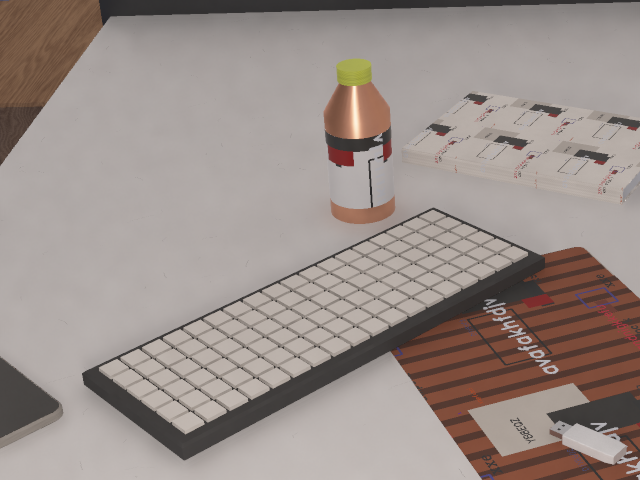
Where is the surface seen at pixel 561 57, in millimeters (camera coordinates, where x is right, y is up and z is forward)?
(265, 200, 1563)

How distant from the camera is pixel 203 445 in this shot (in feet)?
3.19

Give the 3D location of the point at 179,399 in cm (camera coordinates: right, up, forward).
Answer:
(-9.9, -11.2, 100.5)

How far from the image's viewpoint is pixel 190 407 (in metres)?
1.00

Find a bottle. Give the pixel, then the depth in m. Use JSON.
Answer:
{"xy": [359, 147], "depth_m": 1.219}

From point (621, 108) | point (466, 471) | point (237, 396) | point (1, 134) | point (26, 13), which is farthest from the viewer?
point (26, 13)

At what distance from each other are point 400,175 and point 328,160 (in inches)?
4.37

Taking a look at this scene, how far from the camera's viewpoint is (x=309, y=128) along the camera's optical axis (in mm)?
1445

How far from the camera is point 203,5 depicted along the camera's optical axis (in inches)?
69.76

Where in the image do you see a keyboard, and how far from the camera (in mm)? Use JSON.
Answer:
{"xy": [307, 330], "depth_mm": 1073}

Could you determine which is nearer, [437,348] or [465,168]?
[437,348]

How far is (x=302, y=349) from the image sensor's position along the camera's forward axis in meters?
1.05

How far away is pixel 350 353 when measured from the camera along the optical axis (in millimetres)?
1046

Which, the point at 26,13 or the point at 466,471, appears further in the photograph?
the point at 26,13

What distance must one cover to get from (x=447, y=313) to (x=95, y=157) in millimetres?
477

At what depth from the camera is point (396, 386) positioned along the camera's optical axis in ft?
3.38

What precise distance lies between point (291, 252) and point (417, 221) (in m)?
0.11

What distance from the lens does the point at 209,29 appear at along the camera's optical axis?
5.661 ft

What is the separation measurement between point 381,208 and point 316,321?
0.657 feet
